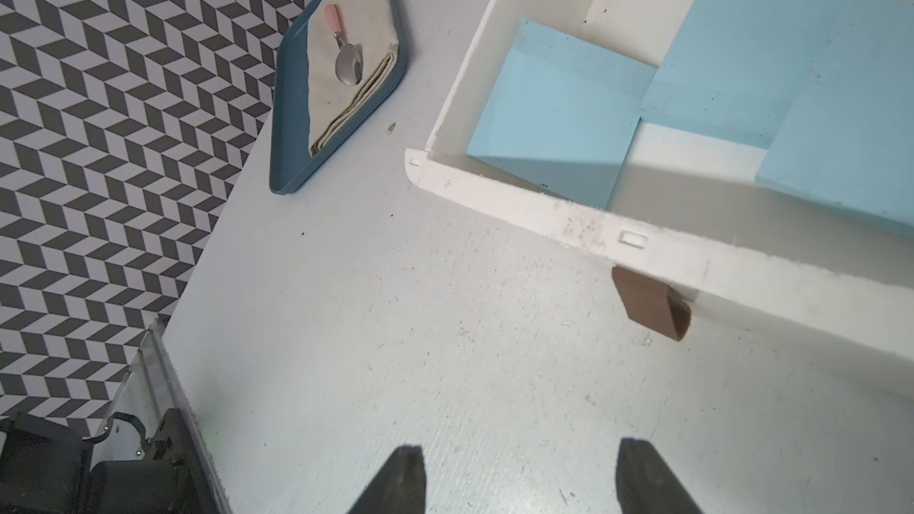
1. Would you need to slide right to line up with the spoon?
No.
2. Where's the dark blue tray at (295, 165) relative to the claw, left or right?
Left.
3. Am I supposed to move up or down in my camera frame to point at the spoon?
Up.
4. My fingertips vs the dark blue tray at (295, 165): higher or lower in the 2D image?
Lower.
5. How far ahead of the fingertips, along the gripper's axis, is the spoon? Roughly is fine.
15 inches.
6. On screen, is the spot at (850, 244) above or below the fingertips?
Above.
